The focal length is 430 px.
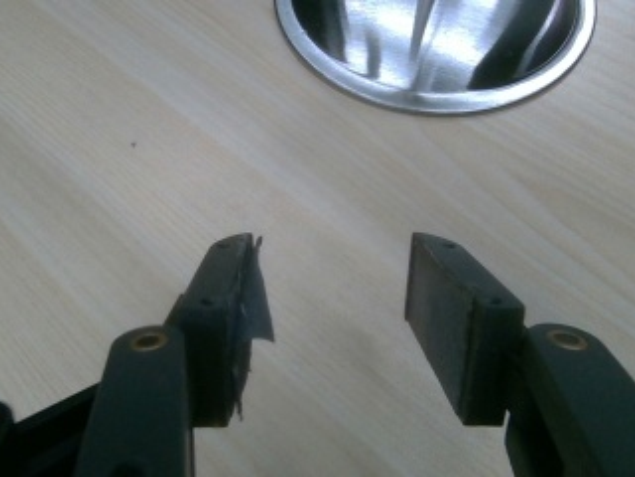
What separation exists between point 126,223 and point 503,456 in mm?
152

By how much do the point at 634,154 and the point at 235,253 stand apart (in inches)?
6.68

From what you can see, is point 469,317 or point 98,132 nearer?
point 469,317

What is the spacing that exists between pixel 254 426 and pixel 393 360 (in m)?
0.050

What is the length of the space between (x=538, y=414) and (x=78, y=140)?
0.185 m

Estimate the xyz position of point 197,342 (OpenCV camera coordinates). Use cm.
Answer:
(-1.9, 1.6, 6.7)

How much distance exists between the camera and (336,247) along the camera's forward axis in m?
0.160

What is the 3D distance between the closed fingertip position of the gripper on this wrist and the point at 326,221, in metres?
0.052

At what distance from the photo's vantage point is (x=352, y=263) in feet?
0.517

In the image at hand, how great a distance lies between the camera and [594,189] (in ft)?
0.556

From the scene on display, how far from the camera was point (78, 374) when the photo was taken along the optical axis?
14.2 cm

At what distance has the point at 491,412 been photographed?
0.244 feet

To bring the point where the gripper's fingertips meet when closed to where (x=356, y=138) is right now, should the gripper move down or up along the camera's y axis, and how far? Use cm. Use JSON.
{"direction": "up", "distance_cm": 4.7}

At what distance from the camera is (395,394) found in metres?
0.142

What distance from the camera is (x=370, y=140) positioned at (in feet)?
0.577

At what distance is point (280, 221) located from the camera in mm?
163

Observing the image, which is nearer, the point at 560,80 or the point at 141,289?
the point at 141,289

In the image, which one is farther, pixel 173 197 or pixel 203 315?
pixel 173 197

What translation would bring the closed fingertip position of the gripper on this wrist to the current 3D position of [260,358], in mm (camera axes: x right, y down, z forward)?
(-22, 34, 33)

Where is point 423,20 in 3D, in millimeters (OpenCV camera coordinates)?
(46, -95, 190)

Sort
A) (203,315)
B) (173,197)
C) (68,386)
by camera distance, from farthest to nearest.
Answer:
(173,197)
(68,386)
(203,315)

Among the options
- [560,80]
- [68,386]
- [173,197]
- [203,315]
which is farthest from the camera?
[560,80]

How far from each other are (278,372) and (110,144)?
11.5 centimetres

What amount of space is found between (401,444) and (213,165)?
0.121m

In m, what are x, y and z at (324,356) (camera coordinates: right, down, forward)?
(0.002, 0.040, 0.146)

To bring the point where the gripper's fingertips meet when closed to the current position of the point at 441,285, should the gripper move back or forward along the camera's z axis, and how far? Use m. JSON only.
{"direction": "back", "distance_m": 0.028}

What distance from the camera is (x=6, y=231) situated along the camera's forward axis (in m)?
0.160
